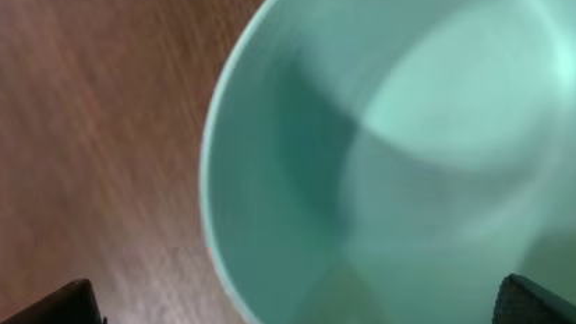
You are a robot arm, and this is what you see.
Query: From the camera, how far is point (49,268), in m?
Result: 0.150m.
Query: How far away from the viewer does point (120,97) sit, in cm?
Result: 12.9cm.
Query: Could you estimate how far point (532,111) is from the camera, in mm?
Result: 137mm.
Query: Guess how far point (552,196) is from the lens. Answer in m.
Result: 0.140m.
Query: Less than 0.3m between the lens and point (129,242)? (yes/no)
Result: Yes.
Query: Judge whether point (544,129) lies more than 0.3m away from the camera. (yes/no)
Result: No.
